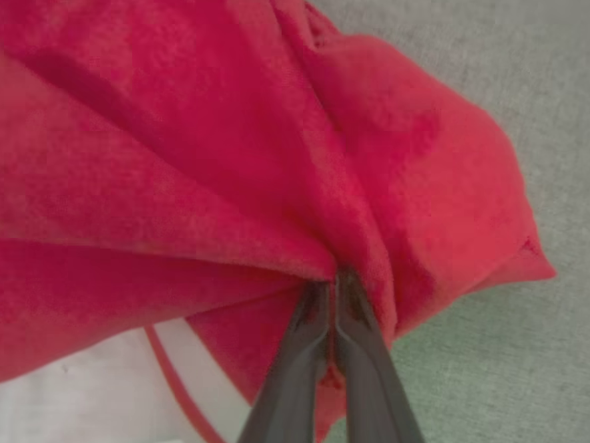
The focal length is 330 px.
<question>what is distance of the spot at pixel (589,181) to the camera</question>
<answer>The camera is 12.6 centimeters from the spot at pixel (589,181).</answer>
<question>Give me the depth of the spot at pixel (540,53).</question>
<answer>Estimated at 12.6 centimeters.</answer>
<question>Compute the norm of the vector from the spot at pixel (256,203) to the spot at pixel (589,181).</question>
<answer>Roughly 13.8 centimeters in a straight line.</answer>
